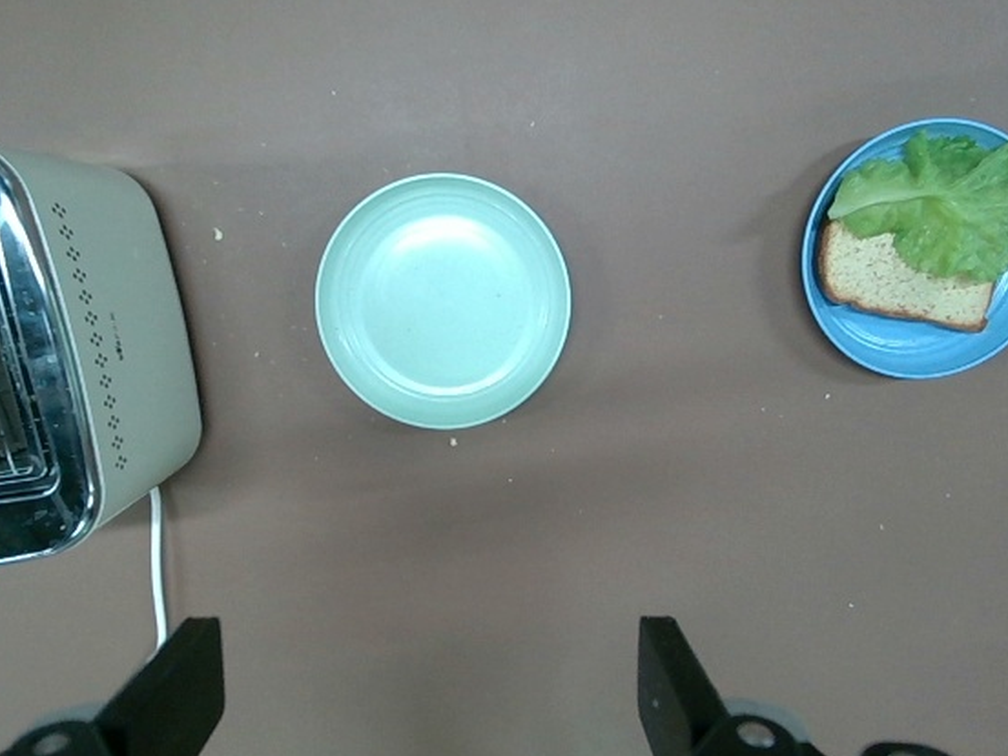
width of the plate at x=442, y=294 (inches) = 7.8
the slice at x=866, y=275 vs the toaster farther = slice
